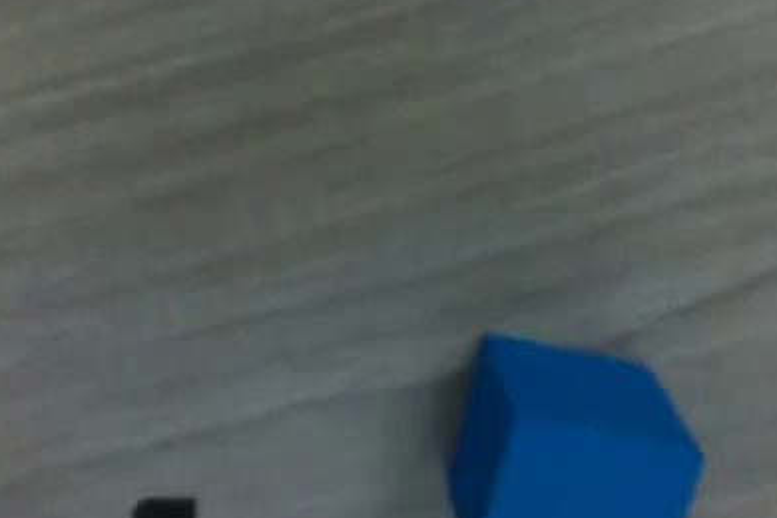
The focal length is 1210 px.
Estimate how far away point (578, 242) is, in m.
0.18
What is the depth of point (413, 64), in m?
0.17
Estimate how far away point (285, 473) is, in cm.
18.7
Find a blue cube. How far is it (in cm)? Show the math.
Location: (578, 465)
Edge pixels: (456, 451), (691, 497)
Apparent size = √((691 - 456)² + (497 - 451)²) = 239 px
Real size ≈ 3.4 cm
Depth = focal length · real size / apparent size = 1210 · 3.4 / 239 = 17.2 cm
